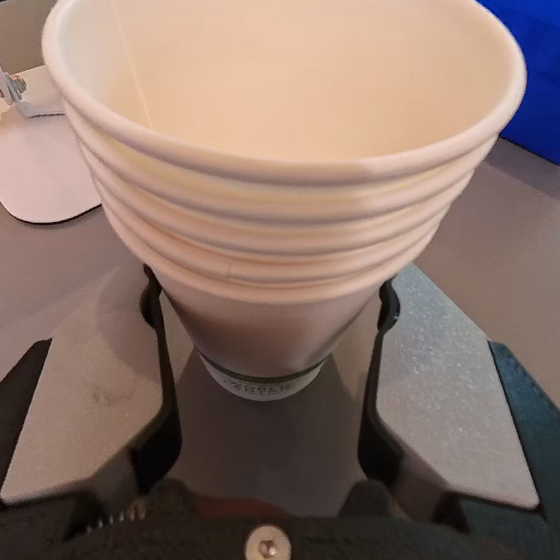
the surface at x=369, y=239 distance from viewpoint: 66 millimetres
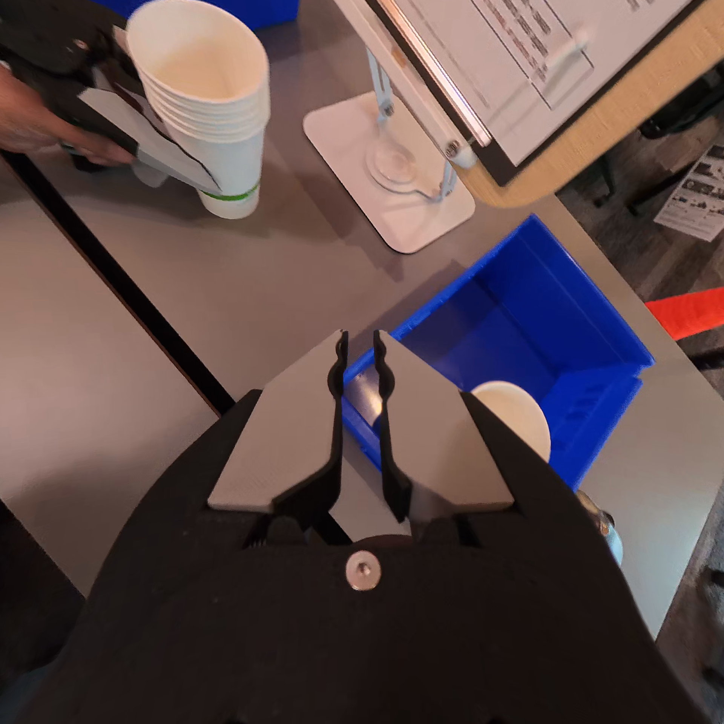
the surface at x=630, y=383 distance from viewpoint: 323 millimetres
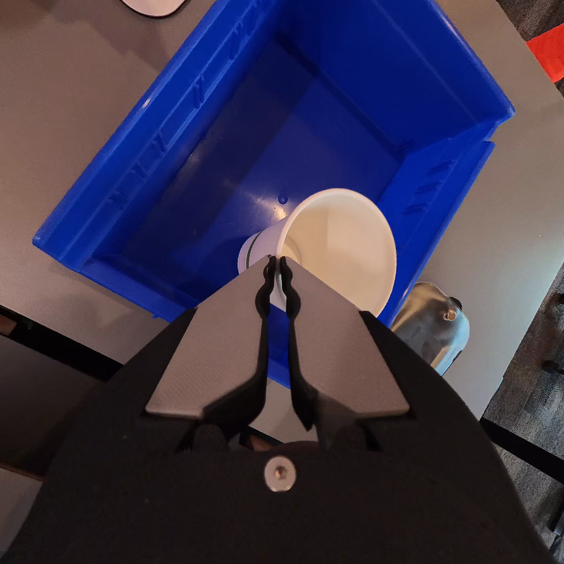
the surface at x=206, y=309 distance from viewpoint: 95 millimetres
